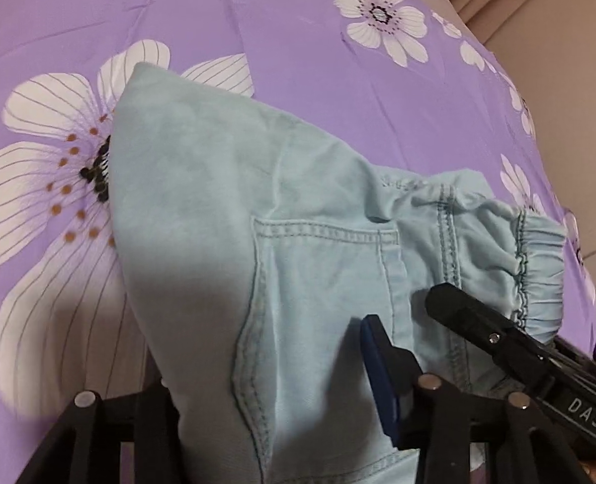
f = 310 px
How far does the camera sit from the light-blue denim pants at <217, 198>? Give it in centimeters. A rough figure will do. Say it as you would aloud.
Nine centimetres.
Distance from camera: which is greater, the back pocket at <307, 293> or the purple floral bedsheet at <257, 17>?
The purple floral bedsheet.
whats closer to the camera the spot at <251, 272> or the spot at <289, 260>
The spot at <251, 272>.
